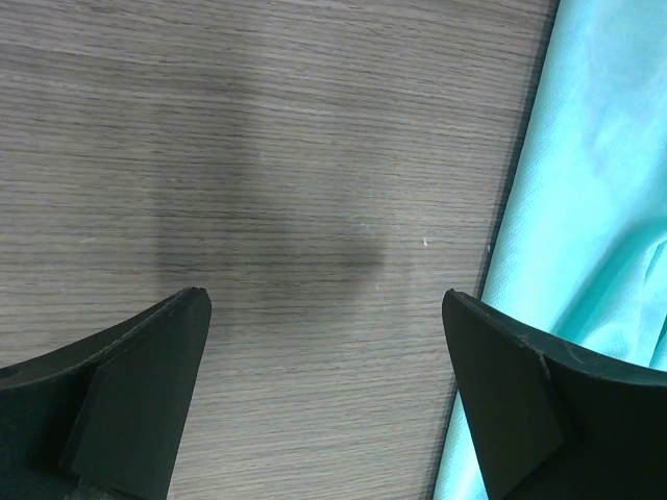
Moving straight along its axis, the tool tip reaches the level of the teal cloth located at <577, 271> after 3.8 cm.
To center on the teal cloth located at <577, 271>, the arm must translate right.
